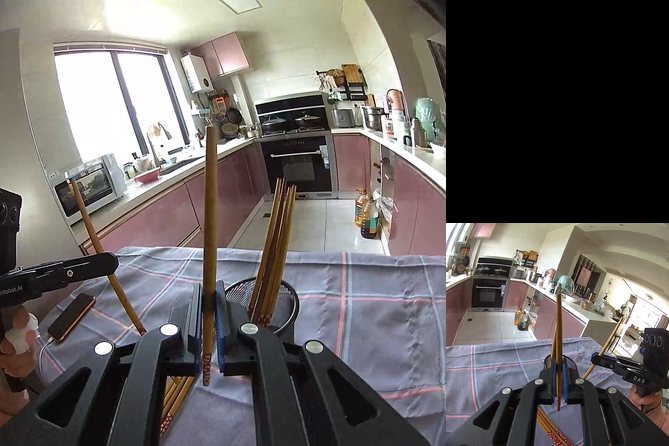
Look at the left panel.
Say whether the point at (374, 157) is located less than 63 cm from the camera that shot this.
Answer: No
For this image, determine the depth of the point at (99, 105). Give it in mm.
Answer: Roughly 1339 mm.
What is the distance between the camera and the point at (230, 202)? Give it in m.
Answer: 1.809 m from the camera.
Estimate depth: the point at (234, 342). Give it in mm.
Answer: About 72 mm.
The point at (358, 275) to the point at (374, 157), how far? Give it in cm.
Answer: About 179.4 cm apart.
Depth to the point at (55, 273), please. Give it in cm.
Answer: The point at (55, 273) sits about 11.2 cm away.
